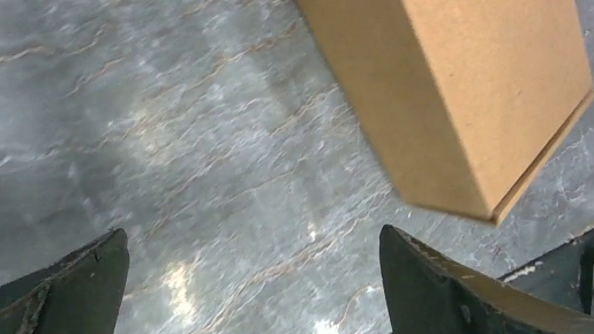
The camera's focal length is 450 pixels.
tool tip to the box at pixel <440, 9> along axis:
6.2 cm
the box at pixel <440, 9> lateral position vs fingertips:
Right: 6.4 cm
